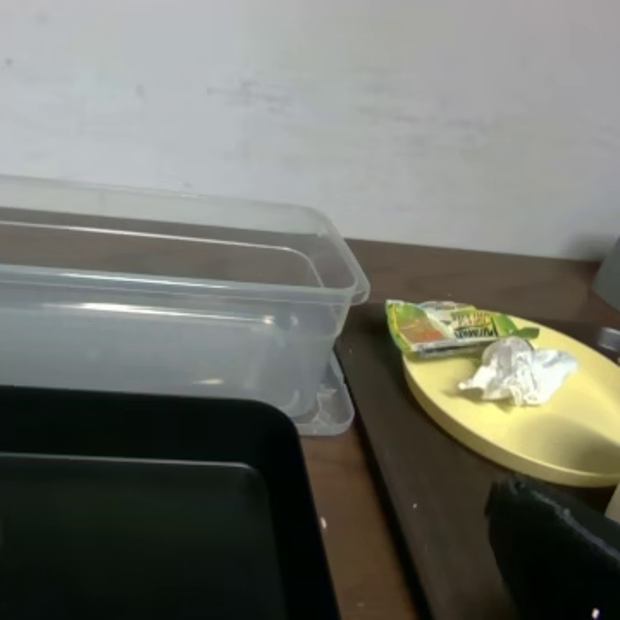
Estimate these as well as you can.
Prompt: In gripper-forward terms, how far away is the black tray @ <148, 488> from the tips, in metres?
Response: Around 0.158 m.

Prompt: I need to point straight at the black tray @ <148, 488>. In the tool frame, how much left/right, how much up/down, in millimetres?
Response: 48 mm to the left, 146 mm down.

